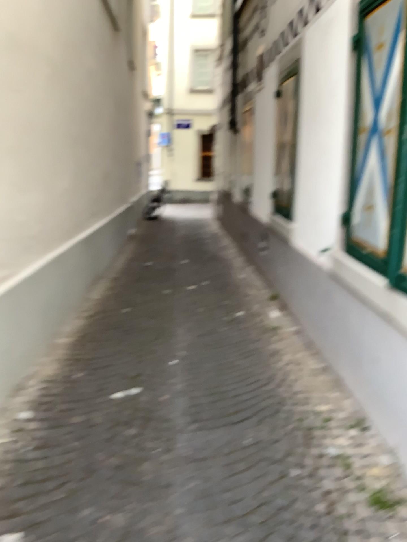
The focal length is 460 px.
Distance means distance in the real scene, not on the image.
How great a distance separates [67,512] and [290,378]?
175 cm

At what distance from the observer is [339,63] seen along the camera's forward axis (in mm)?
2971

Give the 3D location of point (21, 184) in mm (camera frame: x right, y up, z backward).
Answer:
(-1192, 555, -2982)

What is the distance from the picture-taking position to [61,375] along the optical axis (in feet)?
10.4

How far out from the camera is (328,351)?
324cm

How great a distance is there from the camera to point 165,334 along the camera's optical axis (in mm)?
4074

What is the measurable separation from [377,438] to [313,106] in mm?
2509

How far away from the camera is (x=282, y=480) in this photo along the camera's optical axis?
2172mm

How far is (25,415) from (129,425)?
598 millimetres

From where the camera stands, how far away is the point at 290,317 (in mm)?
4473

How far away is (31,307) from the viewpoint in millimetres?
3219

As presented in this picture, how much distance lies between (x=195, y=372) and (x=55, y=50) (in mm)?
2782

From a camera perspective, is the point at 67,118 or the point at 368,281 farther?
the point at 67,118

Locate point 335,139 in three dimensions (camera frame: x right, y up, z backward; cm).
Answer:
(88, 87, -308)

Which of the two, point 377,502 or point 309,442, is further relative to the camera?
point 309,442

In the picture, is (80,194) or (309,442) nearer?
(309,442)

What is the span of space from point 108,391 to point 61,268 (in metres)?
1.41

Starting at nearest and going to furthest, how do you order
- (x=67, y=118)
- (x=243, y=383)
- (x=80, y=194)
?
(x=243, y=383) < (x=67, y=118) < (x=80, y=194)

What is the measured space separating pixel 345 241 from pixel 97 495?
199 cm

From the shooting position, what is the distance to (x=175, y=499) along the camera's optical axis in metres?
2.06

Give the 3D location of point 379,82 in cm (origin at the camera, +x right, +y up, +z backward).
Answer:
(90, 96, -236)

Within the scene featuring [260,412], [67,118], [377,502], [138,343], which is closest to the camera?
[377,502]

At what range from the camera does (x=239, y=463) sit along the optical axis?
2.31m
